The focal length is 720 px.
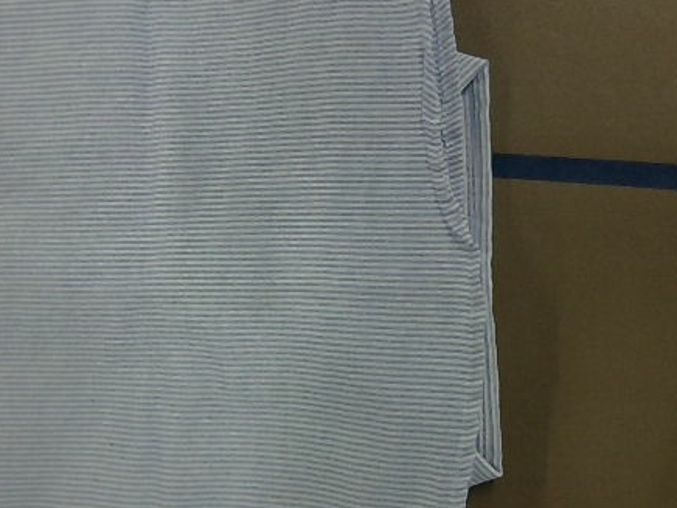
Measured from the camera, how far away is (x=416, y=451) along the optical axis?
0.941ft

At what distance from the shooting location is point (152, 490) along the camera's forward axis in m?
0.304

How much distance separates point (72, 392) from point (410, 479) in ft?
0.488

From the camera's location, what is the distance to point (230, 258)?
307 millimetres

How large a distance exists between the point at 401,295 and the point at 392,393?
4.0 centimetres

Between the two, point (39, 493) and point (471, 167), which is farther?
point (39, 493)

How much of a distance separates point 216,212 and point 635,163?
172 millimetres

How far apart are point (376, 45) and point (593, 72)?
8.9 cm

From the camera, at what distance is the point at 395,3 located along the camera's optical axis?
29.7cm

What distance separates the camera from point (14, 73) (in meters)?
0.337

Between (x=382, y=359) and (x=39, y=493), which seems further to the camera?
(x=39, y=493)

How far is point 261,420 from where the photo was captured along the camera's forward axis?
0.301 m

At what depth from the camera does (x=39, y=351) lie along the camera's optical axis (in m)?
0.322

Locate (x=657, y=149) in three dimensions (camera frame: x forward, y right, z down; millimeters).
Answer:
(272, 124, -41)

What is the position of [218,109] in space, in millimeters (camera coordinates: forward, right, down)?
(313, -51, -62)

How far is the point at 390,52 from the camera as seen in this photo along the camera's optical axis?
0.974 ft

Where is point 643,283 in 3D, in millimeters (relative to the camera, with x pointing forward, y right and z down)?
(272, 119, 11)

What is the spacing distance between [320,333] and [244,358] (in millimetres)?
34

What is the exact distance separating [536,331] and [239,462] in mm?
133

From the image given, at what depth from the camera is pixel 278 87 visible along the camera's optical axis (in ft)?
1.007

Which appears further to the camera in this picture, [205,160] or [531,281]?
[205,160]
